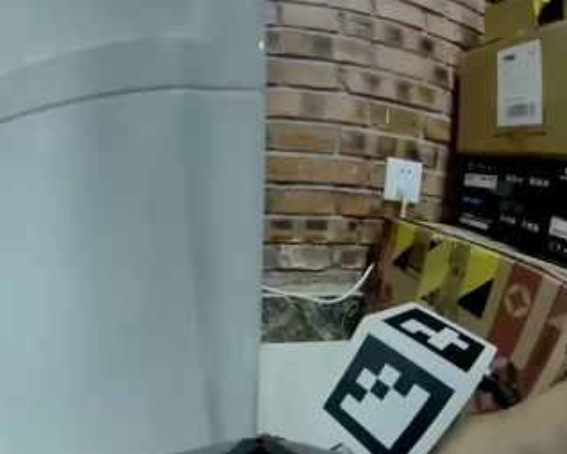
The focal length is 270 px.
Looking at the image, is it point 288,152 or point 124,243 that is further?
point 288,152

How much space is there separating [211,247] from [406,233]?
43.6 centimetres

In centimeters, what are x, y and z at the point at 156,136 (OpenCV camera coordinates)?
(-5.4, -4.2, 11.4)

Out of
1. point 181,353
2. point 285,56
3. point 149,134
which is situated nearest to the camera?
point 149,134

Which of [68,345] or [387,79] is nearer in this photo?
[68,345]

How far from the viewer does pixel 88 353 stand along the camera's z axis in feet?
0.390

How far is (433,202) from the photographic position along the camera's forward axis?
0.615 metres

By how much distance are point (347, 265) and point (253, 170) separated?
51.7 centimetres

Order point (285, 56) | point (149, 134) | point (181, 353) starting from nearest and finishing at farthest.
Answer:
1. point (149, 134)
2. point (181, 353)
3. point (285, 56)

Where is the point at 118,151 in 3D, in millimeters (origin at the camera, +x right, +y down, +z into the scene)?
(-71, -37, 111)

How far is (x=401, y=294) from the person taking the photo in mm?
479

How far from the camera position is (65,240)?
0.111 m

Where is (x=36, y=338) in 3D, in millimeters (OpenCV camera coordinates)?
(-141, 55, 109)

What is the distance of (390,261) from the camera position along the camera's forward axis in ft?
1.728

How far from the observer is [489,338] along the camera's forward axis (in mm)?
277

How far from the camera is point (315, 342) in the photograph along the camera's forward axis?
1.984 feet

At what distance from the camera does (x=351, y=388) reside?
0.125m

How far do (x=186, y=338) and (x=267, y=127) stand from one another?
1.546 ft

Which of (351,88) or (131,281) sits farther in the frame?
(351,88)

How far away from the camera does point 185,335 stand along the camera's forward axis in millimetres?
134

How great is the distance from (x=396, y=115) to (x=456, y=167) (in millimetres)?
192

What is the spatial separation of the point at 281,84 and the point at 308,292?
426mm

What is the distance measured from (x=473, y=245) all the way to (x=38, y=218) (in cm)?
43.3
